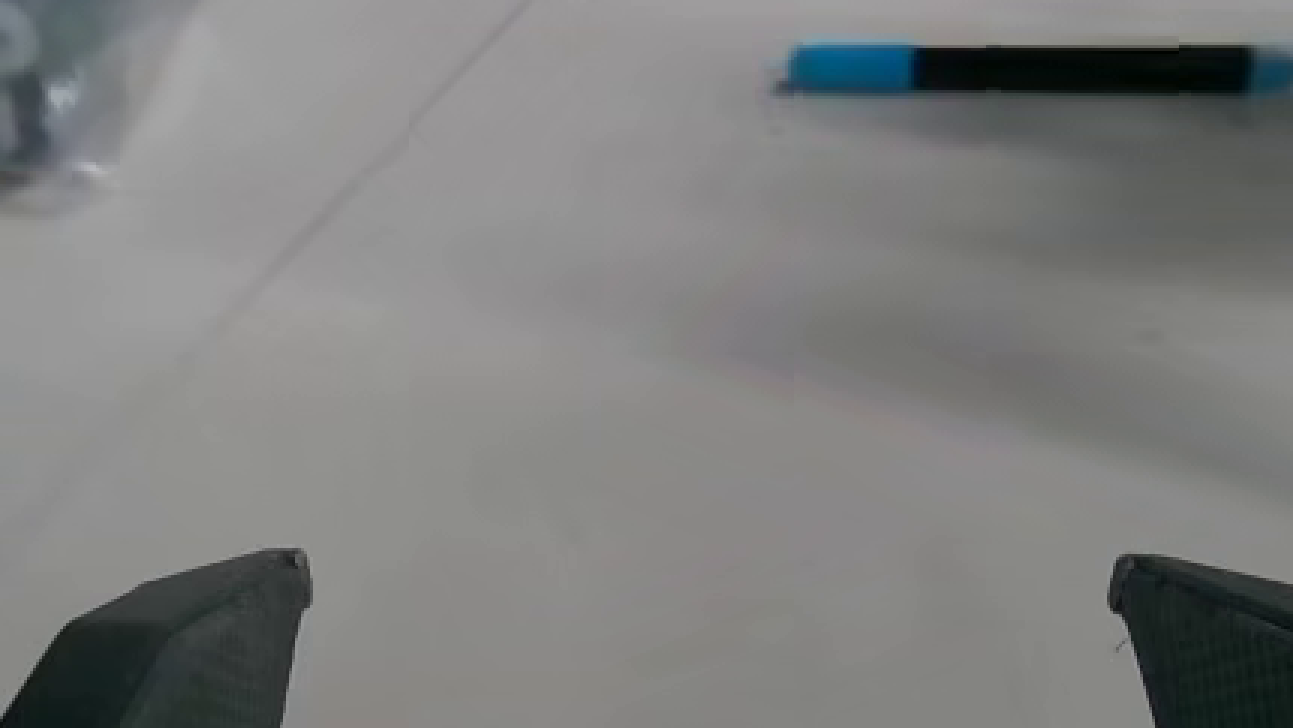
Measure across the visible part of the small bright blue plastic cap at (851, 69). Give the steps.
True size ≈ 3.4 cm
Edges: (789, 69), (912, 69)
Size in the image = 912 - 789 = 123 px
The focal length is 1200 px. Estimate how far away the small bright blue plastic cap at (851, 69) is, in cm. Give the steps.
Depth = focal length * true size / size in the image = 1200 * 3.4 / 123 = 33.2 cm
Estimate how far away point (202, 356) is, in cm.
29.1
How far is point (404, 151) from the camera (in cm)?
34.3
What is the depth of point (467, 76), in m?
0.370
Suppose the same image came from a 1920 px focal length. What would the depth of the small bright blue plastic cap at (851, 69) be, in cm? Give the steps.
Depth = focal length * true size / size in the image = 1920 * 3.4 / 123 = 53.1 cm
